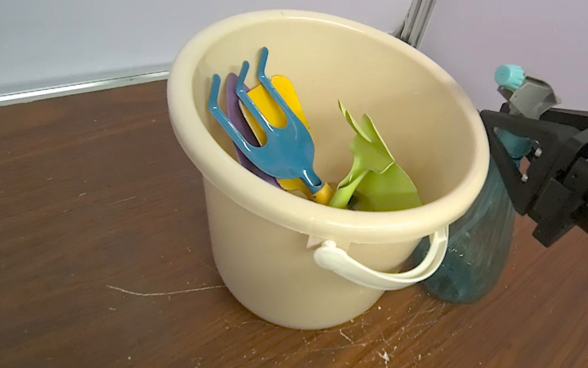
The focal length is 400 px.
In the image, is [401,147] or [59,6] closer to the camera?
[401,147]

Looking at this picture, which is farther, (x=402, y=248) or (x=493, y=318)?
(x=493, y=318)

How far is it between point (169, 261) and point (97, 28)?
0.288m

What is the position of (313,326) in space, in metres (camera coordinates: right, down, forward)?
(0.020, 0.112, 0.348)

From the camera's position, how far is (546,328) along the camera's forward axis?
1.263 ft

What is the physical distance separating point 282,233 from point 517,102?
193 millimetres

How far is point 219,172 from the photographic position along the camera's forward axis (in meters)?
0.230

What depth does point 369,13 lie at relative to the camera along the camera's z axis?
0.724 m

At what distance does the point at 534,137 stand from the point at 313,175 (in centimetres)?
17.3

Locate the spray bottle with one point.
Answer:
[472, 245]

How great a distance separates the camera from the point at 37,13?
483mm

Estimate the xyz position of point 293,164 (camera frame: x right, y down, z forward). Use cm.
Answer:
(0.3, -1.4, 32.9)

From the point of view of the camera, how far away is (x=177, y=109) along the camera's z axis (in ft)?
0.816

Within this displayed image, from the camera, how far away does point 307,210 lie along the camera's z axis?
21.7 centimetres

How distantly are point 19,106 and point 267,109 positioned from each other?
298 millimetres

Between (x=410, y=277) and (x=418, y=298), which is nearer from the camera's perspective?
(x=410, y=277)

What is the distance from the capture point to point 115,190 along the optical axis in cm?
43.3

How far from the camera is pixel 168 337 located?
35.1 centimetres
